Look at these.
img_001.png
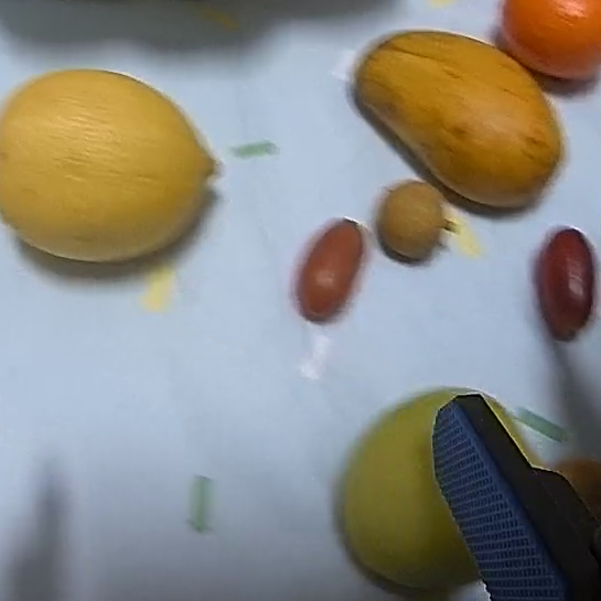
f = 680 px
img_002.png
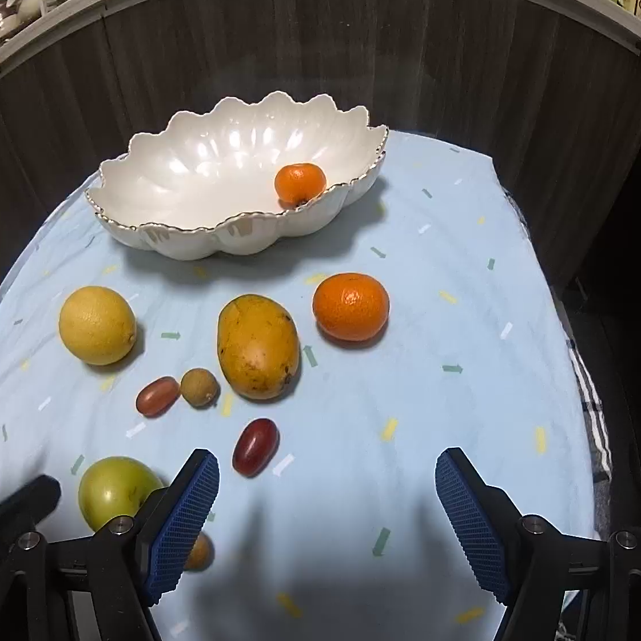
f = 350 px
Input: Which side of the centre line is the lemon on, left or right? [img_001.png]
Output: Left.
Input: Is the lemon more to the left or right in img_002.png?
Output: Left.
